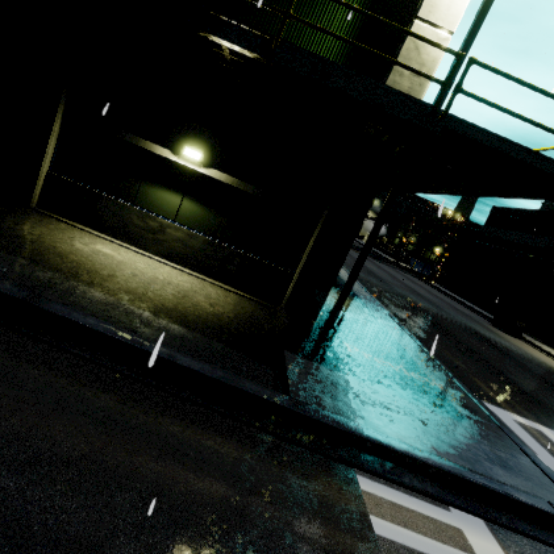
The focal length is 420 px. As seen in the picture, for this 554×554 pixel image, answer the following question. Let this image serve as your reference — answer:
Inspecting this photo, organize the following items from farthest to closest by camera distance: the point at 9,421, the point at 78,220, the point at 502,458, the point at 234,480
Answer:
the point at 78,220 > the point at 502,458 > the point at 234,480 > the point at 9,421

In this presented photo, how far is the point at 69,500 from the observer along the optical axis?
10.9 feet

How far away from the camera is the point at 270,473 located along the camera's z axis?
4.89 m

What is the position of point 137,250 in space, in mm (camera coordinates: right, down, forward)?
(-3704, -687, 10758)

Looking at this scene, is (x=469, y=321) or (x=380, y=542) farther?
(x=469, y=321)

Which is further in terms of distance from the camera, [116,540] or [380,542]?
[380,542]

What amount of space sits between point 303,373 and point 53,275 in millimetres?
4982

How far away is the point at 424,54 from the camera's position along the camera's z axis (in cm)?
1006

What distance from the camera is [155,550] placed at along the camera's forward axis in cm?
329

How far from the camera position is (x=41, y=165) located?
10.2 m

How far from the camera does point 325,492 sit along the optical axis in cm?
501

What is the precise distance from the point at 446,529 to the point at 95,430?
174 inches

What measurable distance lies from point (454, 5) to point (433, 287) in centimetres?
4170

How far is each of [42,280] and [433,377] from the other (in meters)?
9.35

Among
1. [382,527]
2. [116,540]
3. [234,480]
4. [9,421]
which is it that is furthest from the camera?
[382,527]

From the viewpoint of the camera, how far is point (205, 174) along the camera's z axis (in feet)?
35.0

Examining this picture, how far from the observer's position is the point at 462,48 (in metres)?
9.80

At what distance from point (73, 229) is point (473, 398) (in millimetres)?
10737

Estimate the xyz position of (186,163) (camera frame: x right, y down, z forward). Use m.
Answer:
(-2.35, -2.87, 10.53)

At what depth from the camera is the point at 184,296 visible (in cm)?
919

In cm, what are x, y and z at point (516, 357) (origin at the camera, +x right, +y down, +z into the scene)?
(1229, 419, 2314)

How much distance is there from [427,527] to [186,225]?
8348 millimetres

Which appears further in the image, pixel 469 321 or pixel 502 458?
pixel 469 321
